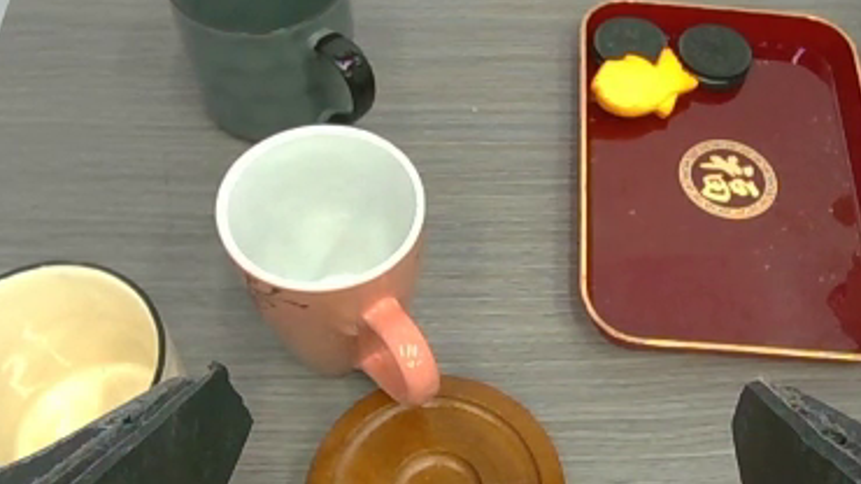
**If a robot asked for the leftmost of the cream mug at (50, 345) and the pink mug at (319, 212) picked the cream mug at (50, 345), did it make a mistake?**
no

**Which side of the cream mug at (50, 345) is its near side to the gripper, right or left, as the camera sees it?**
right

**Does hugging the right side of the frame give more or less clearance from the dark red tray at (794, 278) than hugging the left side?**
less

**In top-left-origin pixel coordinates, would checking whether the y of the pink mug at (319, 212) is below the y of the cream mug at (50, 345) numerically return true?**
yes

